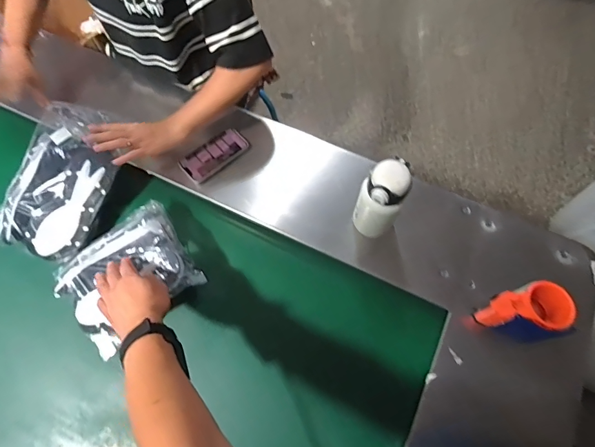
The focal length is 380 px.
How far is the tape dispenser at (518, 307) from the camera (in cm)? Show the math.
Edges: (476, 323), (568, 292)
Actual size across the view ~ 17.3 cm
Size in pixels = sqrt((568 - 476)**2 + (323 - 292)**2) = 97 px
Depth = focal length * actual size / size in pixels = 380 * 17.3 / 97 = 67.8 cm
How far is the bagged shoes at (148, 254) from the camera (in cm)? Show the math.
Edges: (76, 319), (179, 241)
Actual size across the view ~ 24.4 cm
Size in pixels = sqrt((179 - 76)**2 + (319 - 241)**2) = 129 px
Depth = focal length * actual size / size in pixels = 380 * 24.4 / 129 = 71.9 cm
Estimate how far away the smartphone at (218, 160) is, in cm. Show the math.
Edges: (187, 175), (243, 135)
Actual size across the view ~ 15.1 cm
Size in pixels = sqrt((243 - 187)**2 + (175 - 135)**2) = 69 px
Depth = focal length * actual size / size in pixels = 380 * 15.1 / 69 = 83.2 cm
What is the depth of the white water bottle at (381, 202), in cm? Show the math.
Edges: (400, 158), (362, 234)
Actual size across the view ~ 15.6 cm
Size in pixels = sqrt((400 - 362)**2 + (234 - 158)**2) = 85 px
Depth = focal length * actual size / size in pixels = 380 * 15.6 / 85 = 69.7 cm
